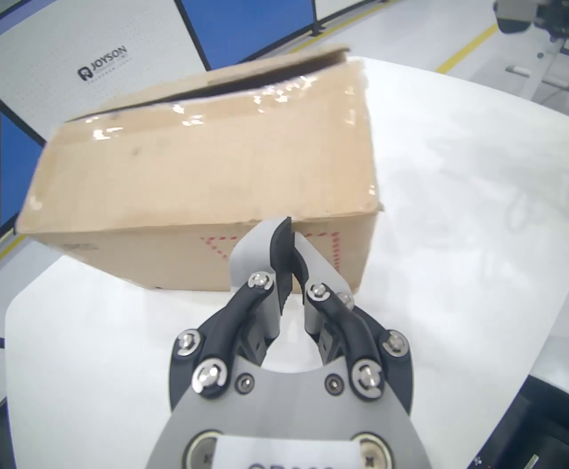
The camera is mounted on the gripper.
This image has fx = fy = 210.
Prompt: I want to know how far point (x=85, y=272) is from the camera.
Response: About 35.3 cm from the camera.

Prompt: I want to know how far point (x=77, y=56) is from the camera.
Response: About 131.9 cm from the camera.

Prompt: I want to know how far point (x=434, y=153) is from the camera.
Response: About 32.5 cm from the camera.

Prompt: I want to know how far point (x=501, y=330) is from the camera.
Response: About 19.4 cm from the camera.

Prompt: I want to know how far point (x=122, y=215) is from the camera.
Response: About 14.6 cm from the camera.

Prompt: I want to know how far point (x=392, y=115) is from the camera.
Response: About 39.0 cm from the camera.

